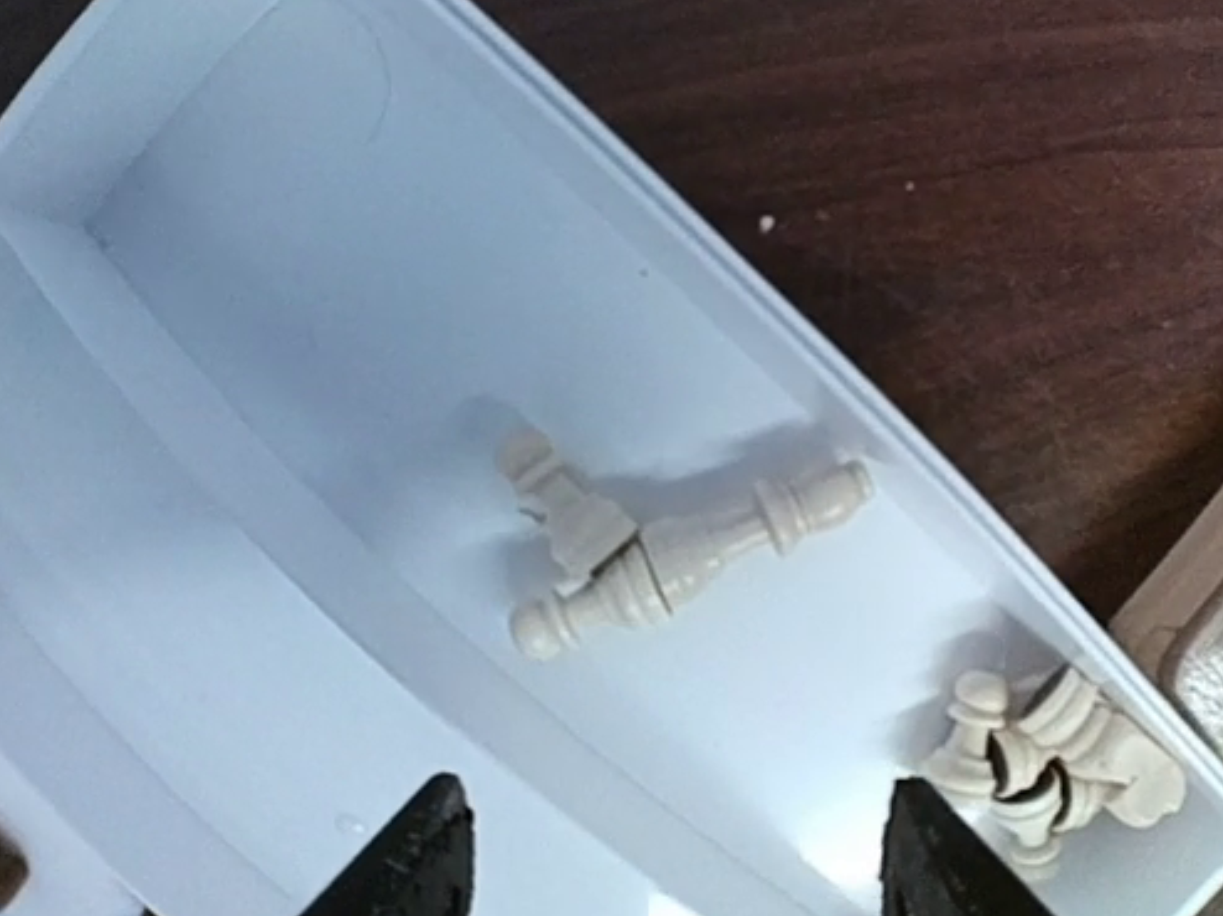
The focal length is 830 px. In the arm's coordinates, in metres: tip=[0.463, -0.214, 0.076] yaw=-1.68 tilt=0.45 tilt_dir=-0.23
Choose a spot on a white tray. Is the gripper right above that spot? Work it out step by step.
White tray: at (211, 345)
Going straight down, the gripper lands at: (662, 672)
Offset right in the picture: about -0.089 m
Offset up in the picture: about 0.063 m
Picture right, in the arm's axes = (cos(yaw), sin(yaw)) = (cos(-1.68), sin(-1.68)) = (-0.109, -0.994)
Picture up, in the arm's axes = (-sin(yaw), cos(yaw)) = (0.994, -0.109)
Move = offset right * picture right + offset up * picture up = -0.089 * (-0.109, -0.994) + 0.063 * (0.994, -0.109) = (0.072, 0.082) m
Goal = tip + move = (0.463, -0.214) + (0.072, 0.082) = (0.535, -0.132) m
Distance to move = sqrt(0.072^2 + 0.082^2) = 0.109 m
Lined up (within 0.02 m)? 0.109 >= 0.02, so no
